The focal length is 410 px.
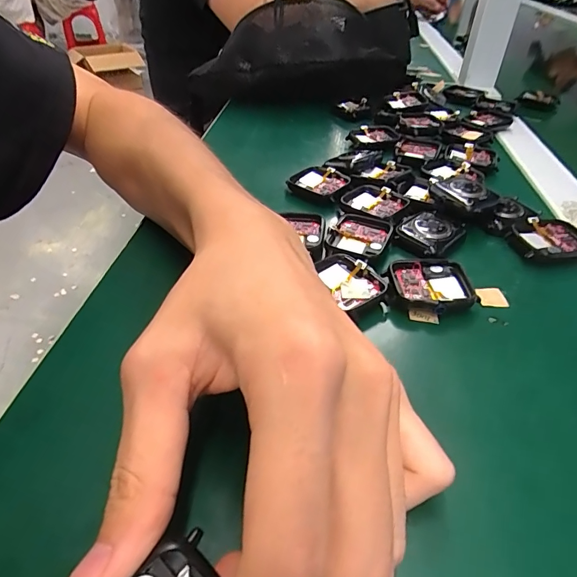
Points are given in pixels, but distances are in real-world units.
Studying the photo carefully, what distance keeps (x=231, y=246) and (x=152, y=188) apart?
116 mm

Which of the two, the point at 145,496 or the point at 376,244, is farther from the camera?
the point at 376,244

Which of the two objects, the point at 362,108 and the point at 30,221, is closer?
the point at 362,108

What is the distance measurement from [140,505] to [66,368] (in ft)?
0.367

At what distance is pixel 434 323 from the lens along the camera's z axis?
218mm

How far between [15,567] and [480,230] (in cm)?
29.4

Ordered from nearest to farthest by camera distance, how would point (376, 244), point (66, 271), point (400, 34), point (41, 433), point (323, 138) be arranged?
point (41, 433) → point (376, 244) → point (323, 138) → point (400, 34) → point (66, 271)

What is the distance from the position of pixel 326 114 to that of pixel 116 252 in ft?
4.898

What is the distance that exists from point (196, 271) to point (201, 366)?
0.132 feet

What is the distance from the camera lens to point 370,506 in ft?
0.345

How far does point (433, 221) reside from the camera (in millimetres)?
276

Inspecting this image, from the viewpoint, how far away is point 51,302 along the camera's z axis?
1330 mm

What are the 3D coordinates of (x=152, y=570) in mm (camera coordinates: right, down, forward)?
(-36, 74, 108)

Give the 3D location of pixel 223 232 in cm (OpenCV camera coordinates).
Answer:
(-2.7, -2.3, 17.1)

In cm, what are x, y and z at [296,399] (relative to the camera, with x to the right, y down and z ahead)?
(0.2, 2.7, 10.1)

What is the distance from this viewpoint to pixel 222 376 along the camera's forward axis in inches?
5.07

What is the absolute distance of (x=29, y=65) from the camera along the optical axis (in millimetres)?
278

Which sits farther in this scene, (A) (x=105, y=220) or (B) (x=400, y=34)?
(A) (x=105, y=220)

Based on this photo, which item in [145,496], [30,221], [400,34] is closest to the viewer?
[145,496]

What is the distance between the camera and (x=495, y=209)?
0.282 m

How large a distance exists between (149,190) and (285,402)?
199mm

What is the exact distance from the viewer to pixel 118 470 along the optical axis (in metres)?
0.116

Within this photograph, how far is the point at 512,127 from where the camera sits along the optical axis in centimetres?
42.8
